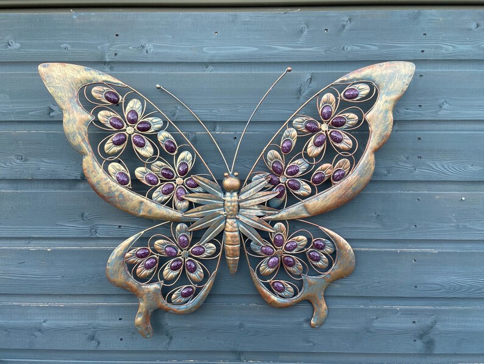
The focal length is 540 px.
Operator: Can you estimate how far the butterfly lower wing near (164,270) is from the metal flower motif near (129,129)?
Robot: 0.281 m
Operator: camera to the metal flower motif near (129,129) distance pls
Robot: 1.030 m
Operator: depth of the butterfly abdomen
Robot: 1.037 m
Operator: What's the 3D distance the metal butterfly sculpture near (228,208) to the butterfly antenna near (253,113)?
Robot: 0.191 m
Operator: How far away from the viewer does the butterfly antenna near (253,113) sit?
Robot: 1.058 m
